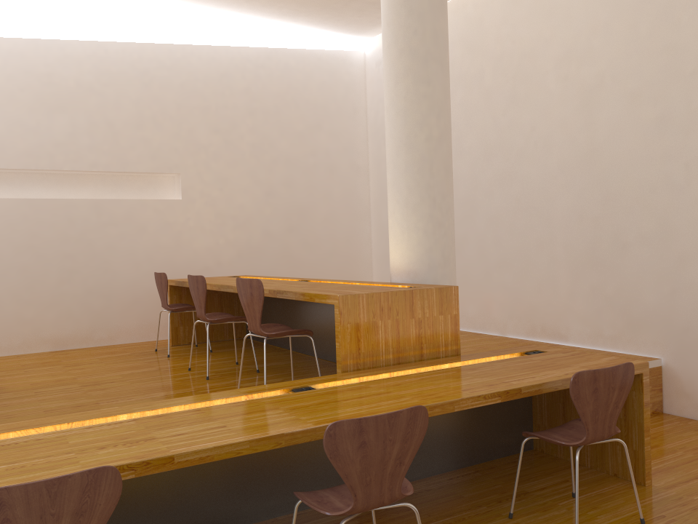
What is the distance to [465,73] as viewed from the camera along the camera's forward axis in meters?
6.05

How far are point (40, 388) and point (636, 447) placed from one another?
3558 mm

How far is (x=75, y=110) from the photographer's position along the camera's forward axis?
5.95m

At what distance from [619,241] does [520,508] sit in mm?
2472

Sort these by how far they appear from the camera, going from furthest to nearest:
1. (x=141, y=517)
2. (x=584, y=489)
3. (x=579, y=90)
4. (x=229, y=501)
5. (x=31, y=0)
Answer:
1. (x=31, y=0)
2. (x=579, y=90)
3. (x=584, y=489)
4. (x=229, y=501)
5. (x=141, y=517)

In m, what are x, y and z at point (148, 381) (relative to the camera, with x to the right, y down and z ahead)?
(-1.33, 0.79, 4.28)

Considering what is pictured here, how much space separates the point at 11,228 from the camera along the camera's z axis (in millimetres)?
5682

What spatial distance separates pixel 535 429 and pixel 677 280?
59.8 inches

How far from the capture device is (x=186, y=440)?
211cm

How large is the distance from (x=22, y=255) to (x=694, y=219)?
5.37m

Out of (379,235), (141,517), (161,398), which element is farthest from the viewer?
(379,235)

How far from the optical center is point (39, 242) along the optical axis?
580cm

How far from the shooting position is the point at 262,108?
689 cm

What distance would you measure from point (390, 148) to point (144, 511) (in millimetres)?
2528

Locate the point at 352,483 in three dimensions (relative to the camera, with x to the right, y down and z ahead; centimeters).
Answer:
(1, 68, 199)

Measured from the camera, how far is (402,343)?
3357 millimetres

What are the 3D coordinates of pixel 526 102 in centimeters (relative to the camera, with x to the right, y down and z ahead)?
(149, -134, 542)

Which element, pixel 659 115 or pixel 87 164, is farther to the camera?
pixel 87 164

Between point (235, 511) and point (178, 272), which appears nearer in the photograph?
point (235, 511)

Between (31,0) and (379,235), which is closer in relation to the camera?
(31,0)

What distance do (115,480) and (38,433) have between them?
0.90m

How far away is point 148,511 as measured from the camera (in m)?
2.65

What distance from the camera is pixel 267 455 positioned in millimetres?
2912
